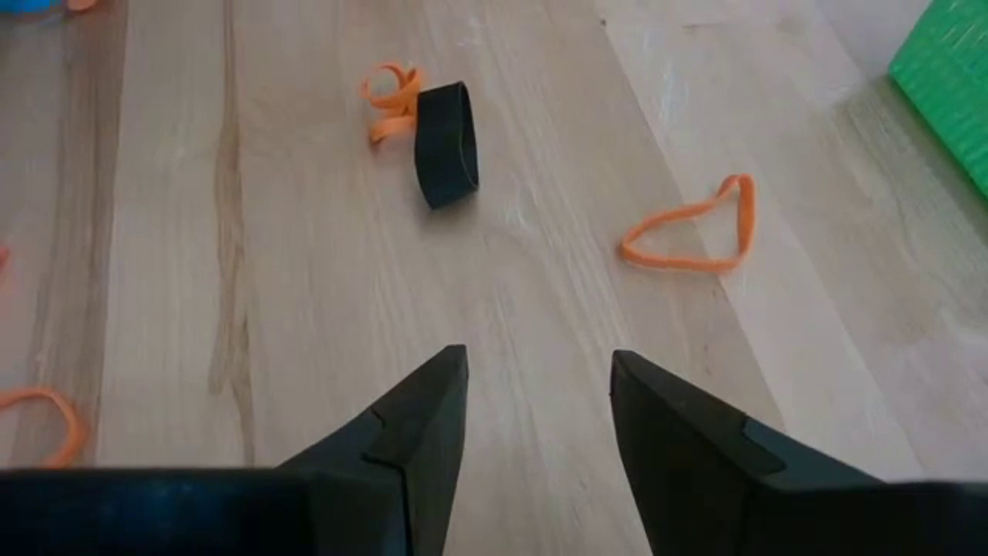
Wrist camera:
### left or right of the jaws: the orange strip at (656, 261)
right

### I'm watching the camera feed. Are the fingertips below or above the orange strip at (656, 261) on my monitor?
below

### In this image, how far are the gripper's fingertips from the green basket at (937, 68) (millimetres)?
about 283mm

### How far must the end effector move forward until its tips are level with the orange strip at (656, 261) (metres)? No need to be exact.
about 0.10m

